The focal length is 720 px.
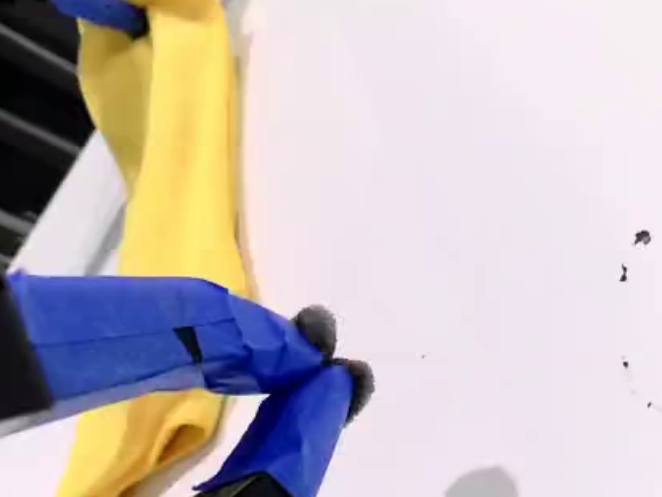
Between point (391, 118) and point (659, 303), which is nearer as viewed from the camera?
point (659, 303)

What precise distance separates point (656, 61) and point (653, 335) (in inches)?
2.43

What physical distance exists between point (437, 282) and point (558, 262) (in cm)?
4.1

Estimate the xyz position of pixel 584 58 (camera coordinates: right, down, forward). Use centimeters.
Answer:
(6.1, -4.6, 17.5)

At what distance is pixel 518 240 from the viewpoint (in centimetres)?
17.2

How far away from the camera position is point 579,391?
142 millimetres

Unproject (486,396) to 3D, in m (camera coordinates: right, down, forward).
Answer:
(0.036, 0.034, 0.164)

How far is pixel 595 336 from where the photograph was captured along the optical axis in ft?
0.471

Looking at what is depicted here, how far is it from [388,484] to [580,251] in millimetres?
77

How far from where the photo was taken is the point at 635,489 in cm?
12.4

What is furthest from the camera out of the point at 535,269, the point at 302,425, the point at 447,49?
the point at 447,49

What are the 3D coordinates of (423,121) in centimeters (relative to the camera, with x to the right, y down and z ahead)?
(2.9, -4.0, 22.9)

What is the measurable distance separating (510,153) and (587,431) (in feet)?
0.257

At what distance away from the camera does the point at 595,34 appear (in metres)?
0.174

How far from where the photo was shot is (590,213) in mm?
155

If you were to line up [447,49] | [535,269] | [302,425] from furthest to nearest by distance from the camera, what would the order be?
[447,49] > [535,269] > [302,425]

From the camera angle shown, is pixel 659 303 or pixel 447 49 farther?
pixel 447 49

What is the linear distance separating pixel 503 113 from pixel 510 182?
23mm

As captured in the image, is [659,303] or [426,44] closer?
[659,303]

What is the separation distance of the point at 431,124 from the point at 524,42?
0.127 ft

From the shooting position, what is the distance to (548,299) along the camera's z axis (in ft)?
0.516

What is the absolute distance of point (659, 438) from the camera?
0.123 m

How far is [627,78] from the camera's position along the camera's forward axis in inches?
6.32
